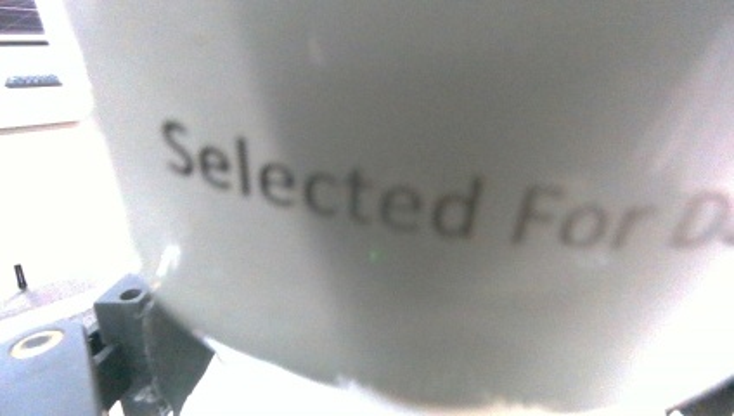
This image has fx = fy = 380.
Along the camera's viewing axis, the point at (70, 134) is 41.8 in out.
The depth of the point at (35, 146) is 40.0 in.
